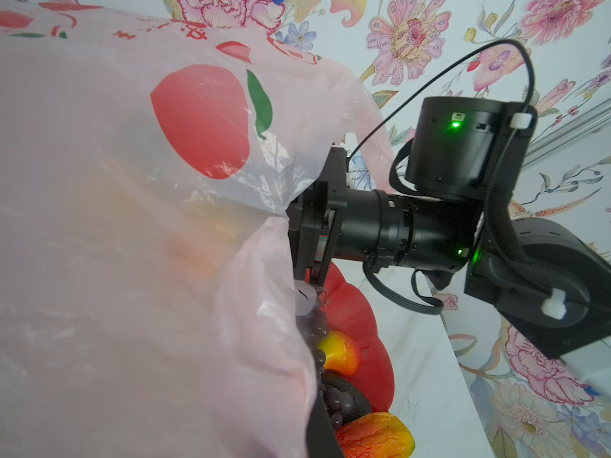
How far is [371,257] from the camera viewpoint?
0.200 metres

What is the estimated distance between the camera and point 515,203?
71.1cm

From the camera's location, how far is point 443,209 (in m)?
0.197

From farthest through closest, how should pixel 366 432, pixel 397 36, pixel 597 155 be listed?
pixel 597 155, pixel 397 36, pixel 366 432

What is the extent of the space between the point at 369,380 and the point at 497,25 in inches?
22.99

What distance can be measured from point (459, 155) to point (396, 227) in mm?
59

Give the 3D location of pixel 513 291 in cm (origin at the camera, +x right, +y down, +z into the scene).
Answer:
(12.6, 3.6, 16.3)

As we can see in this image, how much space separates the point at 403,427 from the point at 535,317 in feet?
0.691

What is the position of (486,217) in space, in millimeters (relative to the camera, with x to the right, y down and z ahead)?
(118, -7, 173)

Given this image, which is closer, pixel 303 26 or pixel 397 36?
pixel 303 26

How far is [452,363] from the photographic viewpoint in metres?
0.629

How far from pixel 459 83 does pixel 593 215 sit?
41.9 centimetres

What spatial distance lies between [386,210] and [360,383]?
26.4 cm

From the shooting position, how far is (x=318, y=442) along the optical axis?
0.228 feet

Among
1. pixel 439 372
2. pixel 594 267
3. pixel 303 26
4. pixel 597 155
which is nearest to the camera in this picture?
pixel 594 267

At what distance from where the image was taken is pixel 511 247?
16.4 centimetres

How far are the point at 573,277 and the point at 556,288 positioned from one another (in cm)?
1.2

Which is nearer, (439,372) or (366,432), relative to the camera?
(366,432)

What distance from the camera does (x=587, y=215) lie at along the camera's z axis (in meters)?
0.608

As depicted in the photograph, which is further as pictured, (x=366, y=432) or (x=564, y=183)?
(x=564, y=183)

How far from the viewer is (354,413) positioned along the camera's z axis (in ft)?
0.989

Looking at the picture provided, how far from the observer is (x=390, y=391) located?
1.129 ft

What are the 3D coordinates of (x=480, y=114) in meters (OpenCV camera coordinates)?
(0.107, -0.065, 0.160)
